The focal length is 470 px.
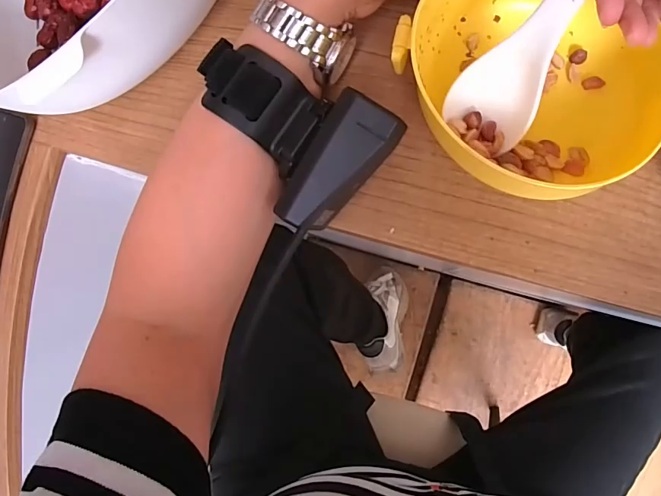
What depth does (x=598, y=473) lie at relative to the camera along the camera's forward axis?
39.1 centimetres

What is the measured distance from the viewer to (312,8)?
0.632 feet

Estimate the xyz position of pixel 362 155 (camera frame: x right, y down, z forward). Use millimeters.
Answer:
(14, -42, 209)

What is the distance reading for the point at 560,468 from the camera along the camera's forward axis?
1.291 feet

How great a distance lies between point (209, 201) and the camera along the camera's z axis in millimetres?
207

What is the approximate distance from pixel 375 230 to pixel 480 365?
2.624 ft

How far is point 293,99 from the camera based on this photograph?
0.692 ft

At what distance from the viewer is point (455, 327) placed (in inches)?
37.48

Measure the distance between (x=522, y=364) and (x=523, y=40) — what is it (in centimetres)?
88.0

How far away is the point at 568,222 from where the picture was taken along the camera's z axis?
8.79 inches

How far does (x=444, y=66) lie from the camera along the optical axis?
0.771 feet

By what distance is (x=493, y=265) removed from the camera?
0.23 metres

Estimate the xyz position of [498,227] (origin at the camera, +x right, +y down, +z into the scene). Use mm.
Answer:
(86, -10, 231)

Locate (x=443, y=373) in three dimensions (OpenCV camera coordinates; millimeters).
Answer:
(237, 270, 960)
